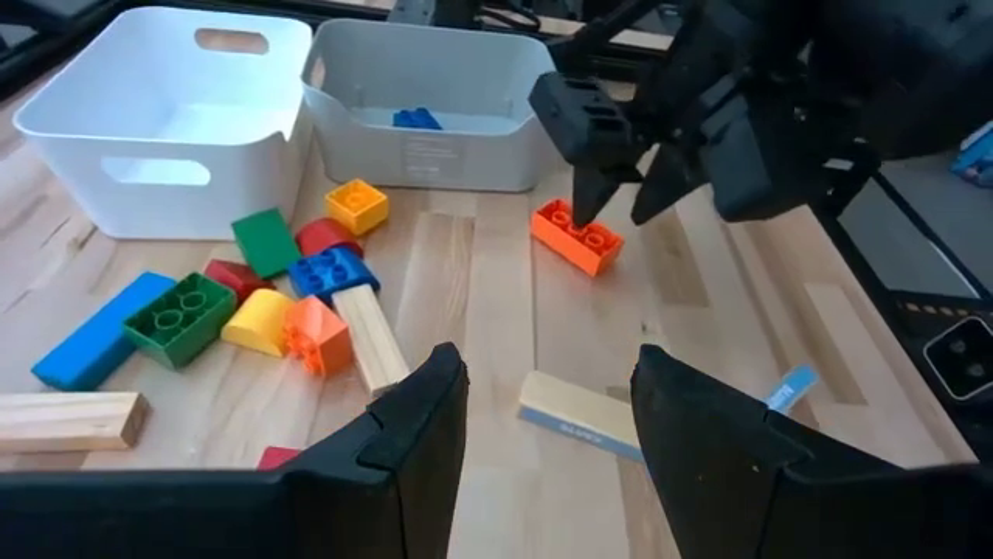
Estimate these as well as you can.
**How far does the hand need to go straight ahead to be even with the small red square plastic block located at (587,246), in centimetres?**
Approx. 25.8cm.

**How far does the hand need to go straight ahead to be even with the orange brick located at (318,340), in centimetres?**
Approx. 14.2cm.

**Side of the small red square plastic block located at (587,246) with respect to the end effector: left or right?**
Right.

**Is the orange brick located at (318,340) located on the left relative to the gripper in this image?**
Yes.

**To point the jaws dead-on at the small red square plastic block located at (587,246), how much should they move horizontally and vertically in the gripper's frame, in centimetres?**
5.1cm to the right and 4.4cm down.

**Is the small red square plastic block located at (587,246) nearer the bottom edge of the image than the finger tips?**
No.

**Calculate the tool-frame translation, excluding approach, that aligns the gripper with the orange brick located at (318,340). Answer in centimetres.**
10.7cm to the left and 6.3cm down.

